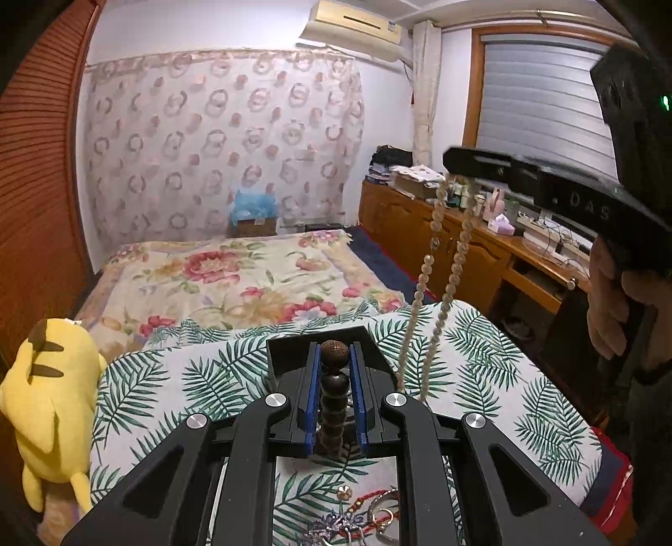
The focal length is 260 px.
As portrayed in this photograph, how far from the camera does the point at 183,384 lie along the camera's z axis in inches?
10.73

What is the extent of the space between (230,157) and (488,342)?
78.59 inches

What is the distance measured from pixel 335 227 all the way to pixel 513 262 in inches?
58.54

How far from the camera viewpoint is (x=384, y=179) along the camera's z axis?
6.794ft

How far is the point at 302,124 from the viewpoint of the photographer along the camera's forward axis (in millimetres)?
1761

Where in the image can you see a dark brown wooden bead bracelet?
[334,391]

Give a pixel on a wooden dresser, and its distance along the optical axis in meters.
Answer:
(475, 248), 1.338 meters

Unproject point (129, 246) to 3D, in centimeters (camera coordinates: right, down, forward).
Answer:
(-109.3, -20.9, 103.9)

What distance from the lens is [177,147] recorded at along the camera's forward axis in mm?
1439

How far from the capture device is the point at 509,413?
27.9cm

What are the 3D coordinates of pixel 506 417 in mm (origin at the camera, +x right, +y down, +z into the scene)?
(244, 188, 274)

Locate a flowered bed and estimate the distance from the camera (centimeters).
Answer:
[235,277], 102.4 centimeters

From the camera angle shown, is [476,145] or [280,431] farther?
[476,145]

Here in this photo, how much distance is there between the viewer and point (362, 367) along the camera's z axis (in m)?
0.100

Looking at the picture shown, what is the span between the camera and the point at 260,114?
1.597 metres

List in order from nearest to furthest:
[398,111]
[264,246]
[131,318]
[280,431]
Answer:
[280,431] → [131,318] → [264,246] → [398,111]

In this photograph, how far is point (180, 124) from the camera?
4.452 ft

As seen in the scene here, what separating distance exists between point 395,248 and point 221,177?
4.865 ft

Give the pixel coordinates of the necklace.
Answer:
[423,279]

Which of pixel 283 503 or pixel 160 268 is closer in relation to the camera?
pixel 283 503

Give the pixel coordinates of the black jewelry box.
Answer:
(286, 349)

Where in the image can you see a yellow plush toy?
(51, 403)

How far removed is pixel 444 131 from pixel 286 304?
1.956 m
